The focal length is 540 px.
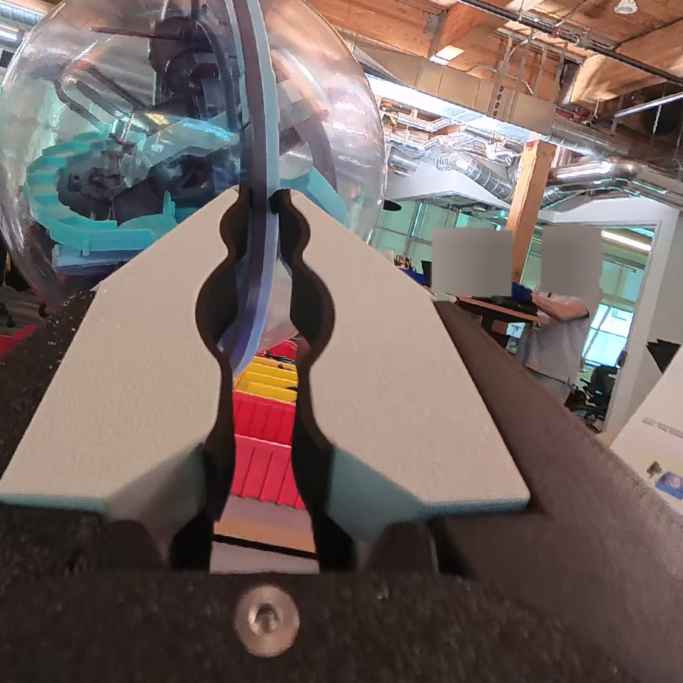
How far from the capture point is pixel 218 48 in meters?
0.137

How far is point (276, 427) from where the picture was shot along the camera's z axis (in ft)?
3.839

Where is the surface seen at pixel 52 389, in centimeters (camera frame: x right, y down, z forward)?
(-4.2, 0.6, 7.4)

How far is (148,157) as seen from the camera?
143 millimetres

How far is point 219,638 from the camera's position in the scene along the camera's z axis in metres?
0.053

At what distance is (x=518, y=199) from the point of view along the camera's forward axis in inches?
192.16

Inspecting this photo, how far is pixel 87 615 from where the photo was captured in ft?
0.172

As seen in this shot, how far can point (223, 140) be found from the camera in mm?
140

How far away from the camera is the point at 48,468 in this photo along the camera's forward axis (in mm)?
66

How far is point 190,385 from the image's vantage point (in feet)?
0.256

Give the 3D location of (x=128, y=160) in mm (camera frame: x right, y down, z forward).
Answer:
(-63, -53, 144)

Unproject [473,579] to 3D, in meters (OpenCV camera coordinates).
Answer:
(0.013, 0.023, 0.064)
